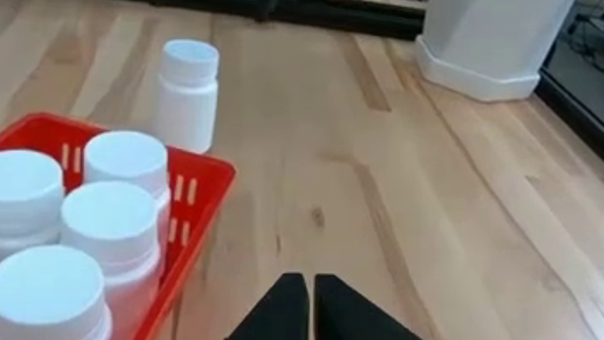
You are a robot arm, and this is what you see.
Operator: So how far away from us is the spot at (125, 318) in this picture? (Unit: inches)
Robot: 8.0 in
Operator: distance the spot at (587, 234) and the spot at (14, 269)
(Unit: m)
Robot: 0.371 m
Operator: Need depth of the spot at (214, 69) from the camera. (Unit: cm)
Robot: 36.0 cm
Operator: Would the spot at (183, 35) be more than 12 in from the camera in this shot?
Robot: Yes
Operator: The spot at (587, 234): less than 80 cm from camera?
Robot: Yes
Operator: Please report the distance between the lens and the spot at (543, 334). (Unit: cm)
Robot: 30.4 cm
